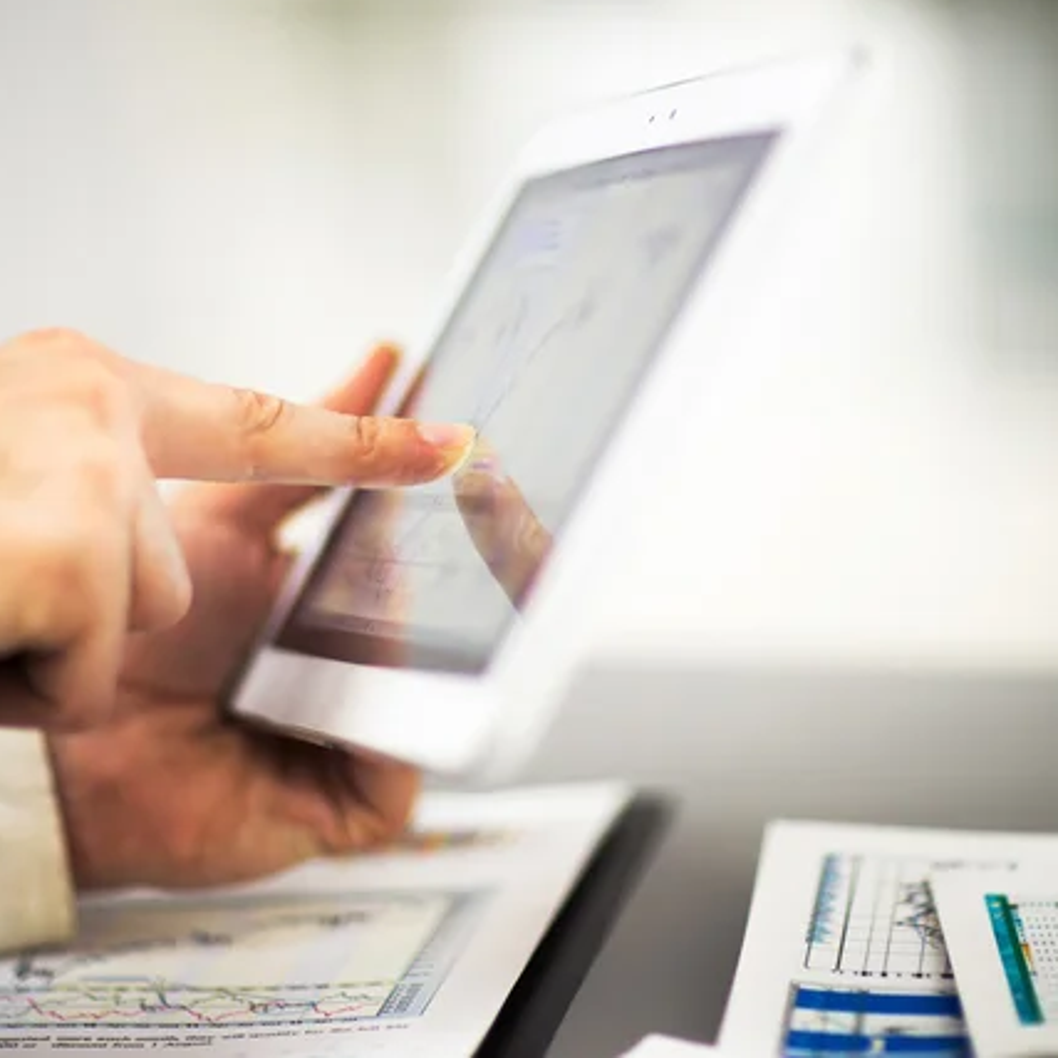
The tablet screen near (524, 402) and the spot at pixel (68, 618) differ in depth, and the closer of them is the spot at pixel (68, 618).
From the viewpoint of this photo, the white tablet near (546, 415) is 603 mm away.
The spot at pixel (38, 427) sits 533 mm from the camera.
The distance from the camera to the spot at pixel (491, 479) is 612 mm.
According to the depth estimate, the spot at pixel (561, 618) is 560 mm from the camera.
